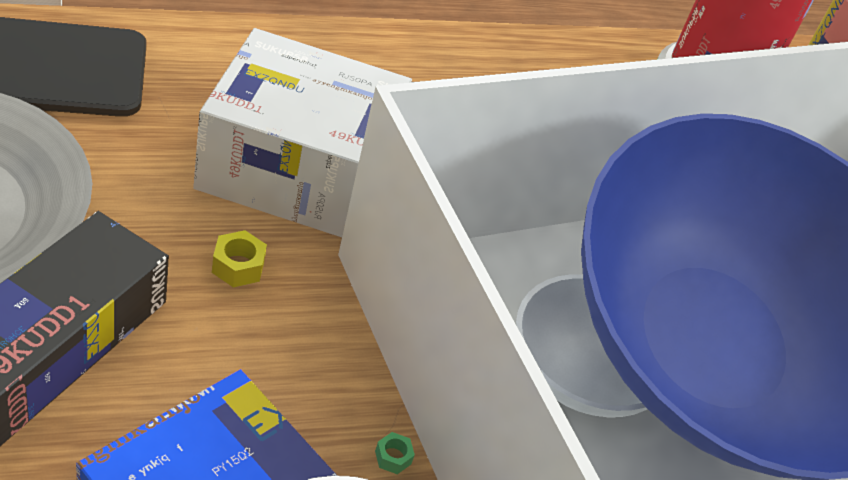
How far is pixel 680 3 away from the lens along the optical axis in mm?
2294

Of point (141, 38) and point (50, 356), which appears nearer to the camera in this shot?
point (50, 356)

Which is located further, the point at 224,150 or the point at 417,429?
the point at 224,150

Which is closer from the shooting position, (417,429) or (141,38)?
(417,429)

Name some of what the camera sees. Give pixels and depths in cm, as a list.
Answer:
- bowl (728, 288): 59.8 cm

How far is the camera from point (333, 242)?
622mm

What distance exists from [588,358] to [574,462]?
0.189 metres

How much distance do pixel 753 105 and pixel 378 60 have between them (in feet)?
0.802

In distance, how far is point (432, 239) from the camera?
49.6 centimetres

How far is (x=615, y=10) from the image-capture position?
2225 millimetres

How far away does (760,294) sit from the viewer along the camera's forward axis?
1.974 feet

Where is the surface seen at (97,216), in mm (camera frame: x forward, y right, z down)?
(550, -161, -12)

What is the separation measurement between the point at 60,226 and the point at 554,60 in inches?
14.63

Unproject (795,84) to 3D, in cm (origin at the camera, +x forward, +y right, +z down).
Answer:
(65.1, 21.6, -9.1)

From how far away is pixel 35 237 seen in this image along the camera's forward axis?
56.7 centimetres

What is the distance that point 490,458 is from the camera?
473 mm

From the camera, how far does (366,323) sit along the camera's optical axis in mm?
587

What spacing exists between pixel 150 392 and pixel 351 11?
1587 mm
